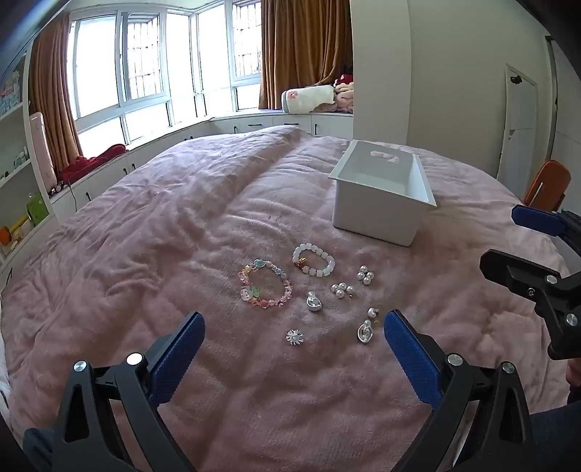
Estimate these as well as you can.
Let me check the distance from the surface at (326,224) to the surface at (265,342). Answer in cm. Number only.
24.6
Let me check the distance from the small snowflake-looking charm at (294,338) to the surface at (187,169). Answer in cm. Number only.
73.6
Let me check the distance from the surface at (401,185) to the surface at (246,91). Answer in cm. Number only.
250.6
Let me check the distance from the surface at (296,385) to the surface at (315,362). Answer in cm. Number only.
3.6
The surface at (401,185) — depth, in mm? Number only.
546
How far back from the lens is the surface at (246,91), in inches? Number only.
84.2
